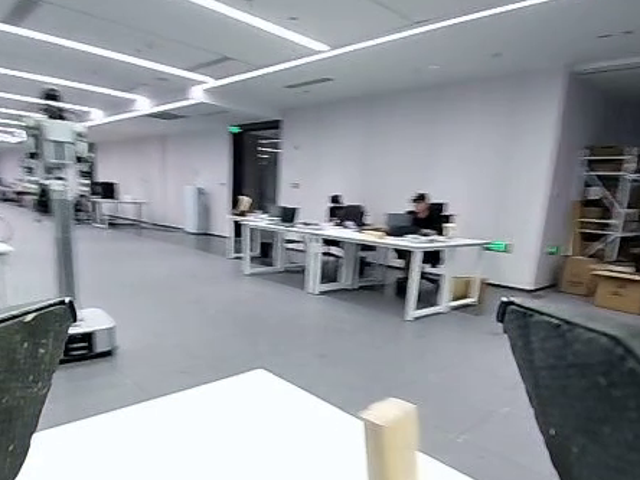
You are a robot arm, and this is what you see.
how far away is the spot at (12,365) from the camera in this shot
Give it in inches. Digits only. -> 2.9
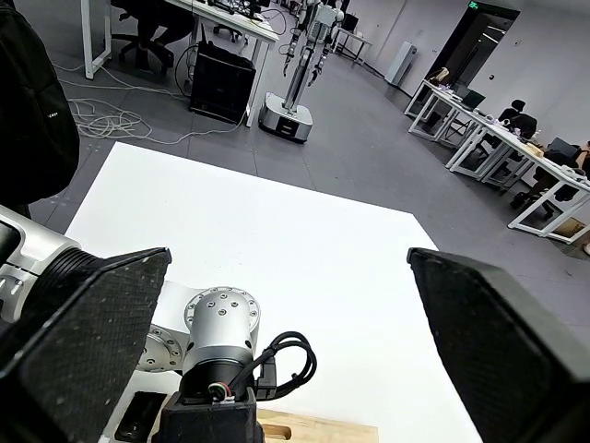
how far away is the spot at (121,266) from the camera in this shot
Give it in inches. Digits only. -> 2.9
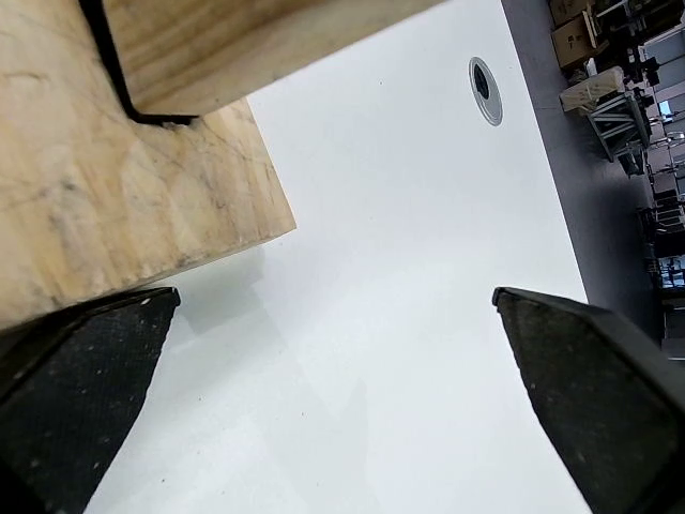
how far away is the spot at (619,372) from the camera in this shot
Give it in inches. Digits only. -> 2.4
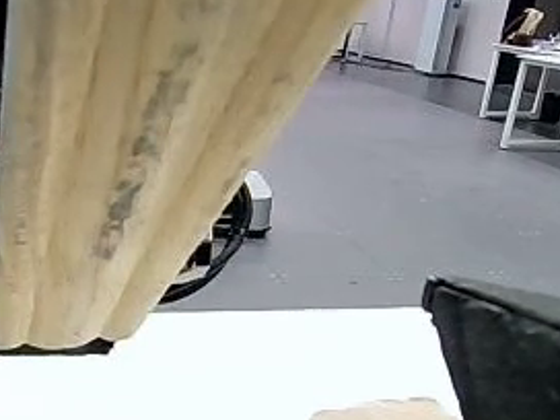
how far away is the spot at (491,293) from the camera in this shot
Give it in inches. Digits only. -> 3.7
